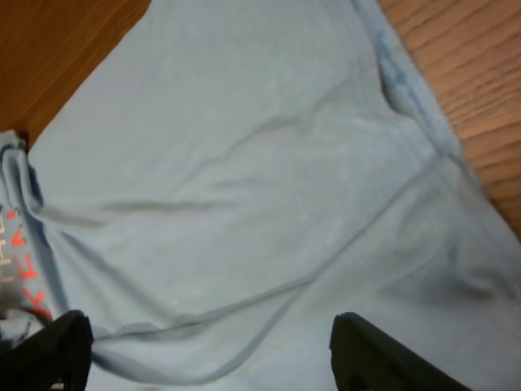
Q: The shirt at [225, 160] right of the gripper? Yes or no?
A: yes
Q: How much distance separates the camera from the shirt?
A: about 0.286 meters
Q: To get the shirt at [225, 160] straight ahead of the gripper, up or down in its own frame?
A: down
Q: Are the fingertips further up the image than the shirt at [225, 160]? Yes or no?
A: no
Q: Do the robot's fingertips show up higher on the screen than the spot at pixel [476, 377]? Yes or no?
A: yes
